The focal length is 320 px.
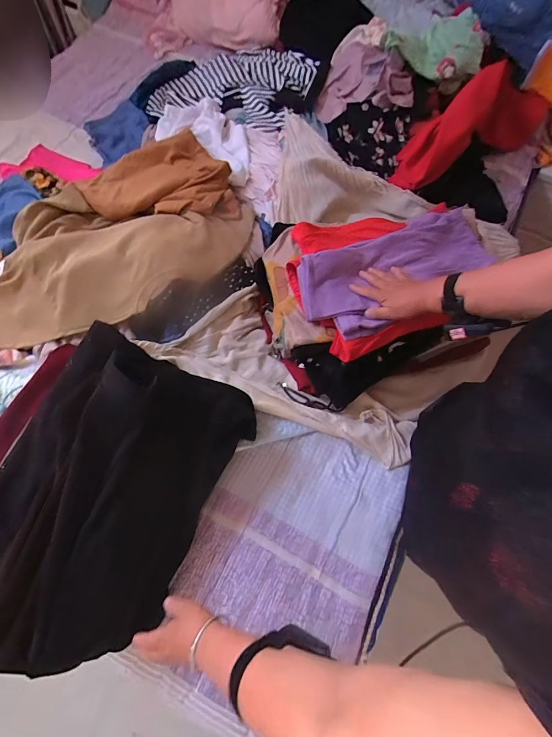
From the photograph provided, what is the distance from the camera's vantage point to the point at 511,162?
1179 millimetres

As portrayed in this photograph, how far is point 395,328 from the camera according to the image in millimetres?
649

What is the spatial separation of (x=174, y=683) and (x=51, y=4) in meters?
2.75

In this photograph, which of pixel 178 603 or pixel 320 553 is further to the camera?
pixel 320 553

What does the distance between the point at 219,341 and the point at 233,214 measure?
0.38 m

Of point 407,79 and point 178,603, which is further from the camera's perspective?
point 407,79

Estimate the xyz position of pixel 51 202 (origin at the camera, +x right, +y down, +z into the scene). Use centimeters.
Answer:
(-60.3, -44.6, 87.0)

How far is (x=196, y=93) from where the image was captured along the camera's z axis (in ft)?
3.84

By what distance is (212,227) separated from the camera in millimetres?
874

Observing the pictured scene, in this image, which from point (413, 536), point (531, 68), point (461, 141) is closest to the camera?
point (413, 536)

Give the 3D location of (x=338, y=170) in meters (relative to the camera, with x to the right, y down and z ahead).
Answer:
(0.188, -0.599, 0.983)

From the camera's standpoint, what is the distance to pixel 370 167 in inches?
41.17

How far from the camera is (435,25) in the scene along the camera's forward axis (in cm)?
116.4

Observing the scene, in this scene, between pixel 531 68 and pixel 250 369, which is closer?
pixel 250 369

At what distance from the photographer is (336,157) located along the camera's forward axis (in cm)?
103.3

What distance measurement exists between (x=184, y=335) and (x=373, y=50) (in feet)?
3.93

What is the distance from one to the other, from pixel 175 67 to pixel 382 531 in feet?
5.40

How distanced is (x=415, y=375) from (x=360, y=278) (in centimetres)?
30.5

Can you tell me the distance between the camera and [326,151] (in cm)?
102.1

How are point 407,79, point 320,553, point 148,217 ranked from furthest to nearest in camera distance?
1. point 407,79
2. point 148,217
3. point 320,553

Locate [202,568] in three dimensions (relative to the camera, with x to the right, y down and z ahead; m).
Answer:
(-0.152, 0.414, 0.669)

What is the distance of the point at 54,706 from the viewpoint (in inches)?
42.21

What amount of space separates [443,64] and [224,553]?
159.6cm
